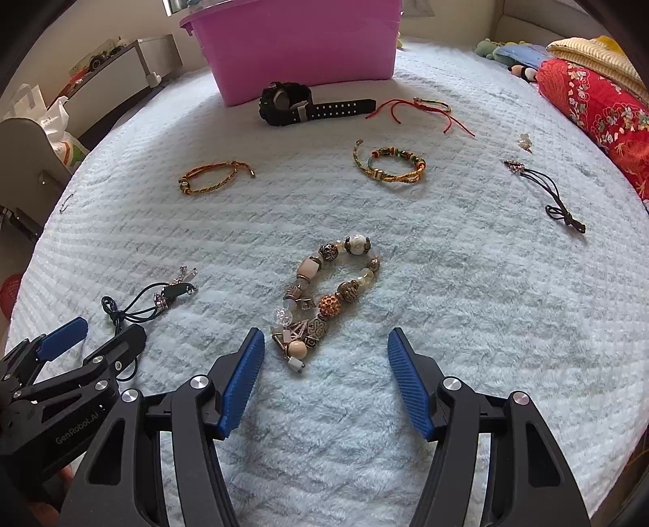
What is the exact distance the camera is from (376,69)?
12.26 inches

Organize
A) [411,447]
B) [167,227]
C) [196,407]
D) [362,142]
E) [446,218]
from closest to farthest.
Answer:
[196,407]
[411,447]
[446,218]
[167,227]
[362,142]

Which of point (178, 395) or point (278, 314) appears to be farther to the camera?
point (278, 314)

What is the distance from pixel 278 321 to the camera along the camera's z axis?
0.413 feet

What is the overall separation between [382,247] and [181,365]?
0.446 ft

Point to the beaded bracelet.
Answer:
(325,292)

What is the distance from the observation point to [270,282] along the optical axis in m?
0.141

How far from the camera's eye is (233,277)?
0.145m

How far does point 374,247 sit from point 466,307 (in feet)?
0.211

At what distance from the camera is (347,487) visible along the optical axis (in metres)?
0.083

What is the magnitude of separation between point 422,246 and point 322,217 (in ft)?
0.219

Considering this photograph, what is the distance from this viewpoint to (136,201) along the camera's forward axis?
0.693 feet

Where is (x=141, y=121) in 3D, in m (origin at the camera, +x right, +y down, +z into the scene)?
(-0.477, -0.403, 0.416)

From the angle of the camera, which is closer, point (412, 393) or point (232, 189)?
point (412, 393)

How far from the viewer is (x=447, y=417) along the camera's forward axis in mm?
63

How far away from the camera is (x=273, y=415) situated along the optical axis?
10.3cm

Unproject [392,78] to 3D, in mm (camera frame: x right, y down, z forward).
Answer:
(121, -359, 332)
